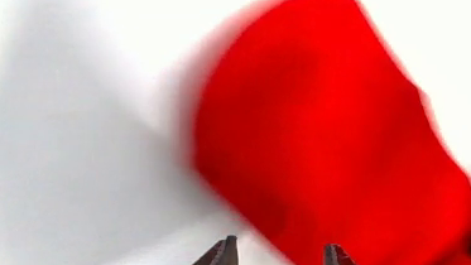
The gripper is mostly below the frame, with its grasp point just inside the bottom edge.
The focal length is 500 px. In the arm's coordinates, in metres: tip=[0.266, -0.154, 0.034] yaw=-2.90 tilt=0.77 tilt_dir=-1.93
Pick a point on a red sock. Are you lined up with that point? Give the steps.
Red sock: at (316, 140)
Spot straight below the gripper: (249, 230)
Error right in the picture: about 0.023 m
Error up in the picture: about 0.030 m
Picture right, in the arm's axes = (cos(yaw), sin(yaw)) = (cos(-2.90), sin(-2.90)) = (-0.971, -0.239)
Picture up, in the arm's axes = (-sin(yaw), cos(yaw)) = (0.239, -0.971)
Move = error right * picture right + error up * picture up = 0.023 * (-0.971, -0.239) + 0.030 * (0.239, -0.971) = (-0.015, -0.035) m
New position = tip + move = (0.266, -0.154) + (-0.015, -0.035) = (0.251, -0.189) m
Length of the move = sqrt((-0.015)^2 + (-0.035)^2) = 0.038 m
Lined up (within 0.02 m)? 0.038 >= 0.02, so no
